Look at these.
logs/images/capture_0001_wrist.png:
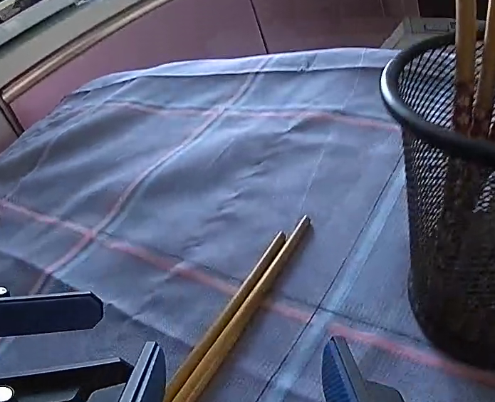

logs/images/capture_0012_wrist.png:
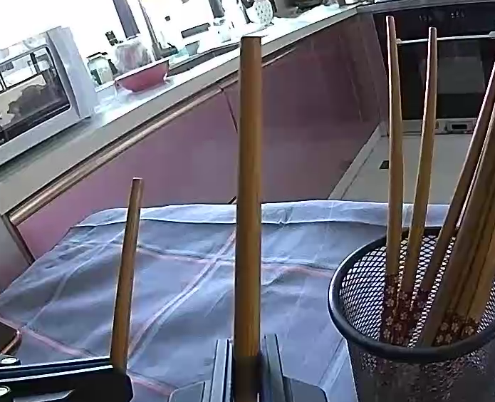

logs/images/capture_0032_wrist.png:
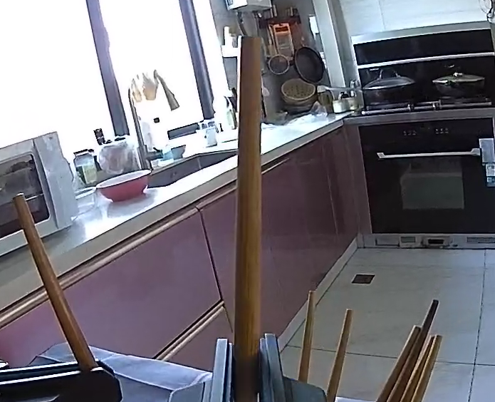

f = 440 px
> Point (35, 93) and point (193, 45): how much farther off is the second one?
In this image, point (193, 45) is behind point (35, 93) by roughly 876 mm.
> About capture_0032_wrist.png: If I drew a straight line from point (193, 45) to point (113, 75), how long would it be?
The real-world distance between point (193, 45) and point (113, 75) is approximately 692 mm.
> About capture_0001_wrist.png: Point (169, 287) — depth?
Along the camera's viewing axis, point (169, 287) is 220 mm out.
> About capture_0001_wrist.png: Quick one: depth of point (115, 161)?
The scene depth at point (115, 161) is 346 mm.
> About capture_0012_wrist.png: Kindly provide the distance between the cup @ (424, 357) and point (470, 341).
The distance of the cup @ (424, 357) from point (470, 341) is about 19 mm.
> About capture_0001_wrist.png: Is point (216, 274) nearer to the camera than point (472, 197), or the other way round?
Between point (472, 197) and point (216, 274), the one that comes first in depth is point (472, 197).
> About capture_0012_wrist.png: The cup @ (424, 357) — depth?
The estimated depth of the cup @ (424, 357) from the camera is 144 mm.
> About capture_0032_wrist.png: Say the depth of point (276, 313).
The distance from the camera to point (276, 313) is 1651 mm.
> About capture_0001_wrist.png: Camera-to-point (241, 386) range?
Point (241, 386) appears at a camera distance of 164 mm.
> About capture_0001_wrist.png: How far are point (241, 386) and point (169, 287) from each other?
Point (169, 287) lies at a distance from point (241, 386) of about 74 mm.
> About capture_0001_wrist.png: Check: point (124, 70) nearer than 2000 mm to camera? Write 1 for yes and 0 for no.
1
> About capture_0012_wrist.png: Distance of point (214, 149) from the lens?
From the lens, point (214, 149) is about 1174 mm away.
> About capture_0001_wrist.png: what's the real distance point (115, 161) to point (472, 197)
A string stretched from point (115, 161) to point (472, 197) would measure 297 mm.
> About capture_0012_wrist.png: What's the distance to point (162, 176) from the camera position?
From the lens, point (162, 176) is about 1008 mm away.
